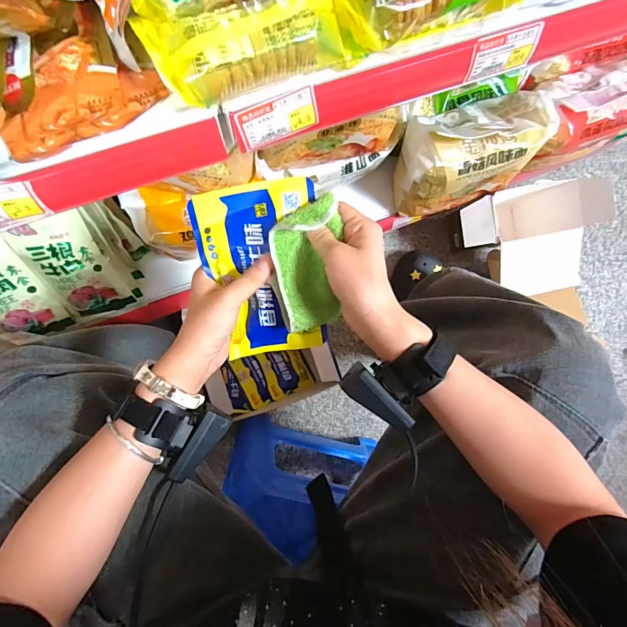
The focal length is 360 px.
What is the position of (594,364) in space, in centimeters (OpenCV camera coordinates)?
(24.6, 4.4, 31.7)

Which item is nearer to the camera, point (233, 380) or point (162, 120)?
point (162, 120)

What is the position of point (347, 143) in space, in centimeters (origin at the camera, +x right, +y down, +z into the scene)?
(4.9, -24.6, 52.2)

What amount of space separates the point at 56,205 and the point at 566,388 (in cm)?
47.5

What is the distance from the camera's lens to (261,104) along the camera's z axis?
313 millimetres

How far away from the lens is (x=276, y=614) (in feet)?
0.909

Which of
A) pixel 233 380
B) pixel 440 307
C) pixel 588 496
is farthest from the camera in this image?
pixel 233 380

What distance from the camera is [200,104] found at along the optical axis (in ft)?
0.976

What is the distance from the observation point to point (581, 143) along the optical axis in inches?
24.85

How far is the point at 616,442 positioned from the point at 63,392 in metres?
1.066

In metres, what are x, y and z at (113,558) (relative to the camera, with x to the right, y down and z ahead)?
(-0.171, 0.209, 0.309)

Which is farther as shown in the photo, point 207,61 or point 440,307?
point 440,307

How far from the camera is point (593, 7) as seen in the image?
35.3 centimetres

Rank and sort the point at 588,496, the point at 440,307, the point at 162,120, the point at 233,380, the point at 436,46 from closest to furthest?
1. the point at 588,496
2. the point at 162,120
3. the point at 436,46
4. the point at 440,307
5. the point at 233,380

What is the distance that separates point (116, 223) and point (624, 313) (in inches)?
42.53

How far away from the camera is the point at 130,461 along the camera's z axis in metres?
0.284

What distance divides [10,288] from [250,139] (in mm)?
469

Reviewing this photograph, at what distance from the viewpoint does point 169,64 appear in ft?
0.906

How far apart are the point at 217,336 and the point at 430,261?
554 mm

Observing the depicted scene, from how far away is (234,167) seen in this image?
1.560 ft

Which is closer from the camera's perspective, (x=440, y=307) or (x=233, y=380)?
(x=440, y=307)

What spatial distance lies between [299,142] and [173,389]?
1.177 ft

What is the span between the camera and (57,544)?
0.824ft
